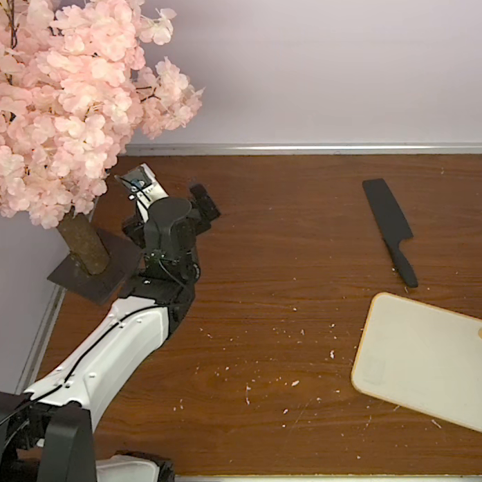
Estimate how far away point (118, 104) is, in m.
0.666
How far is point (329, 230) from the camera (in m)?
1.071
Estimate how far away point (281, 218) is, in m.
1.103
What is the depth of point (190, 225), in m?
0.660
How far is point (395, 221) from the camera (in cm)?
109.7
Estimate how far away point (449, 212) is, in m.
1.102
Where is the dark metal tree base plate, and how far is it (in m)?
(70, 275), 1.024 m
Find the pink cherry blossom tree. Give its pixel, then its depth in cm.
(61, 79), 65.2 cm
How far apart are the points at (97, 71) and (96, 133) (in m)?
0.084
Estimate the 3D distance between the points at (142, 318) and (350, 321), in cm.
47.1
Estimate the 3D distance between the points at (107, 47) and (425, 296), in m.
0.708
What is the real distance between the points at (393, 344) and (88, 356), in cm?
56.2
